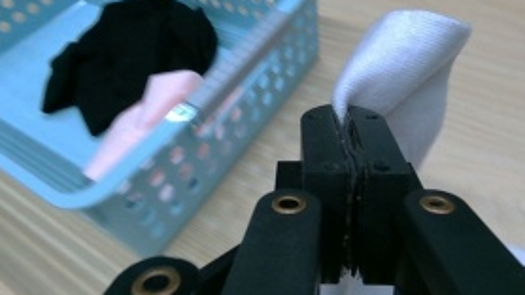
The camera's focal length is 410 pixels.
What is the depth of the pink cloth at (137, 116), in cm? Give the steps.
Physical size ≈ 8.9 cm
Endpoints: (86, 165), (187, 70)
Size in the image = √((187 − 86)² + (165 − 70)²) = 139 px
Distance = focal length × physical size ÷ size in the image = 410 × 8.9 ÷ 139 = 26.3 cm
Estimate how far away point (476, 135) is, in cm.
26.5
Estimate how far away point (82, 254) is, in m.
0.237
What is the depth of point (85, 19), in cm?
39.7
